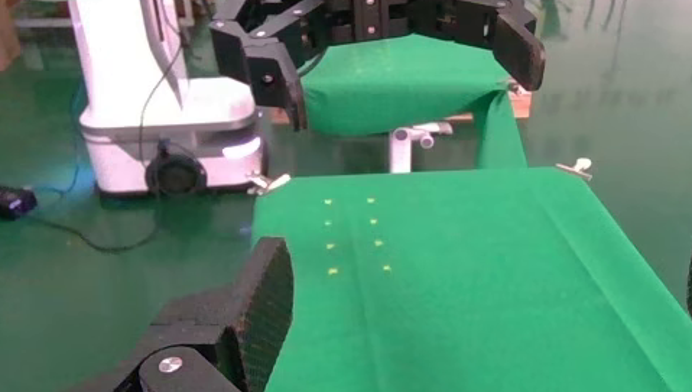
Camera-to-green cloth @ (471, 298) range in meters? Digits only. Answer: 0.8
How far does the spot at pixel (470, 201) lie from the point of view of this shot in meters? Digits only. Answer: 1.0
Would you say the spot at pixel (74, 248) or the spot at pixel (81, 326) is farther from the camera? Answer: spot at pixel (74, 248)
The spot at pixel (380, 285) is how far from the camera in meters? Digits only. Answer: 0.8
distance from camera to the spot at pixel (15, 275) in meters? Digits only. Answer: 1.7
Is distance camera to the spot at pixel (57, 256) smaller than 0.87 metres? (yes/no) Answer: no
How far away from the viewer does the spot at pixel (100, 187) sit in meters? Digits only. Answer: 2.0
Calculate the distance from the spot at pixel (100, 187) to the green cloth @ (471, 298). (in meters) Digits only. Answer: 1.5
